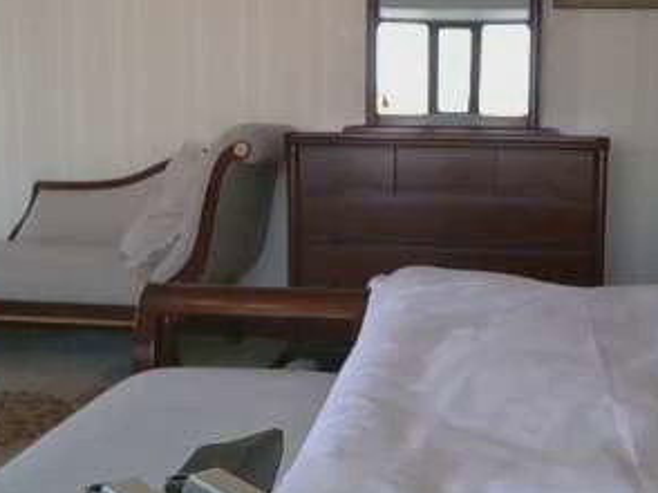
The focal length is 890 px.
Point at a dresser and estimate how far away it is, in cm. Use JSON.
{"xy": [386, 200], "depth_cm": 310.6}
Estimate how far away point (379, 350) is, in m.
1.164
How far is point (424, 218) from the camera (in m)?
3.106
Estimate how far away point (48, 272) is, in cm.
299.5
